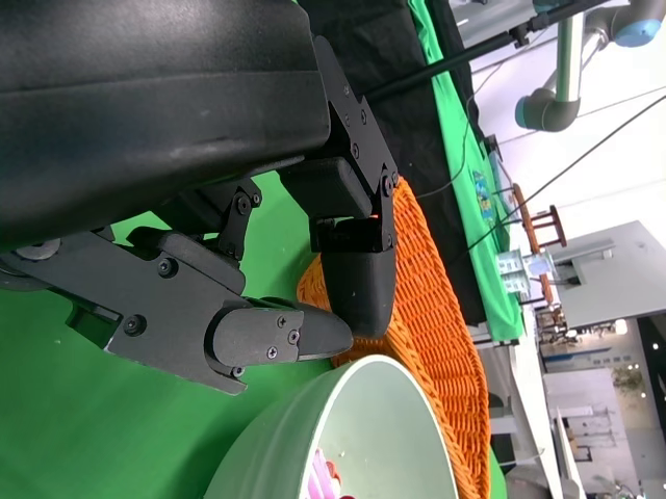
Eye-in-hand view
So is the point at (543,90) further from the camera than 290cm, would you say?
no
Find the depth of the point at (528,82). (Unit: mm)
Depth: 1808mm.
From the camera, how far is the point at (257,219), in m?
0.326m from the camera.
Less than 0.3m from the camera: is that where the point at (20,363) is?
yes
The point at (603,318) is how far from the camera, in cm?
121.6cm, roughly.
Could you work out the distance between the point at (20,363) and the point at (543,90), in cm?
162.0cm
